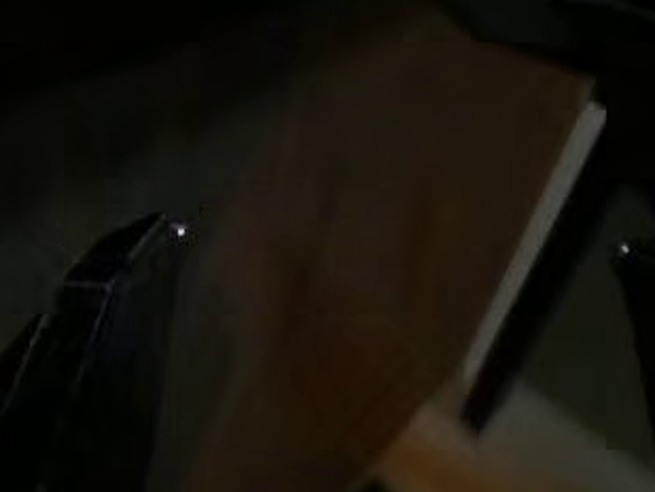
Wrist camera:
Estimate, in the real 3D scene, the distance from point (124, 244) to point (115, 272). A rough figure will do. It's about 8mm.
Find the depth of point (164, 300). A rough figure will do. Approximately 110mm.
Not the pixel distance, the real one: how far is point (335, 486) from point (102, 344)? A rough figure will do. Somewhere around 801mm.
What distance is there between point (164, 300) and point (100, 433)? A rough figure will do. Just about 28mm.
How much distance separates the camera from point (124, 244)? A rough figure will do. Roughly 101mm from the viewpoint.
